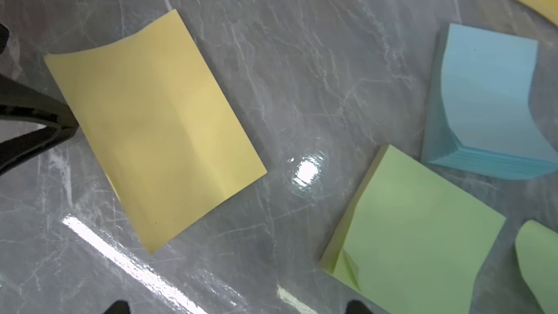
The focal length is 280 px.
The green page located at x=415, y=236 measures 79 mm across.
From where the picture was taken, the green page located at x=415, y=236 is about 154 mm away.
